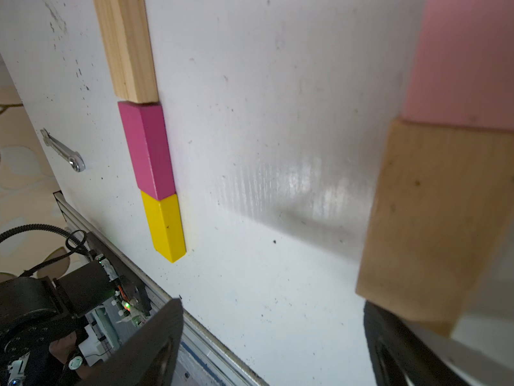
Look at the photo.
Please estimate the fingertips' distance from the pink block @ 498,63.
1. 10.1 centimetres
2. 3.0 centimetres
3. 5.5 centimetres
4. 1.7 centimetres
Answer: 1.
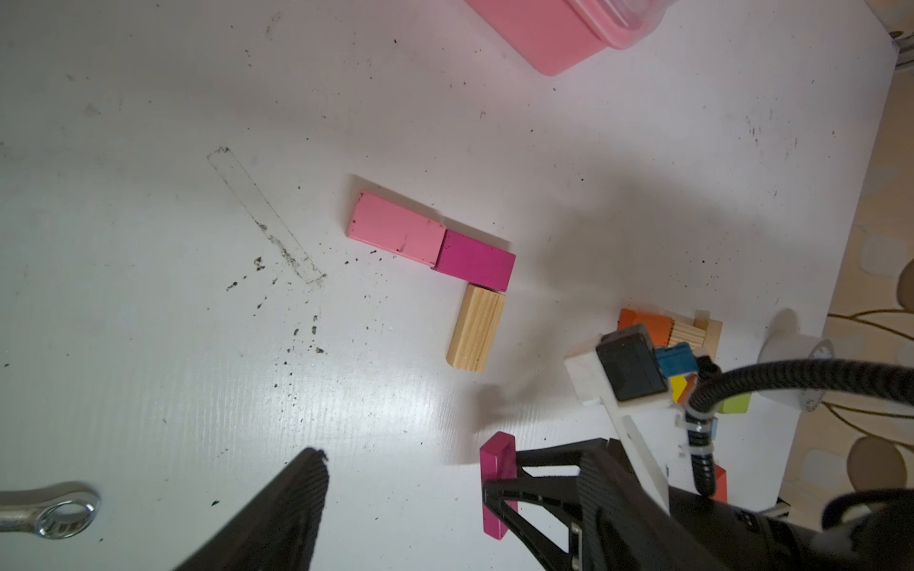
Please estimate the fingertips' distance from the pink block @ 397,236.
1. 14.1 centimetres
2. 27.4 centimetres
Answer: 1.
